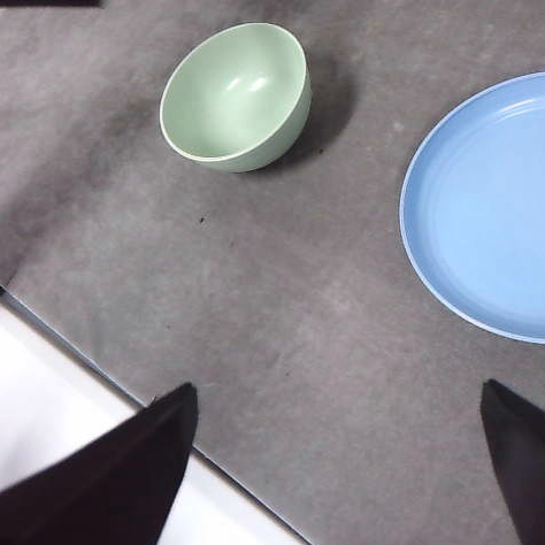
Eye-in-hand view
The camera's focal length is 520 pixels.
[INFO] EE vertical move in image to aim at the green bowl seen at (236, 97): up
[INFO] the green bowl horizontal offset from tool tip: left 9.7 cm
[INFO] TCP approach distance the green bowl: 41.2 cm
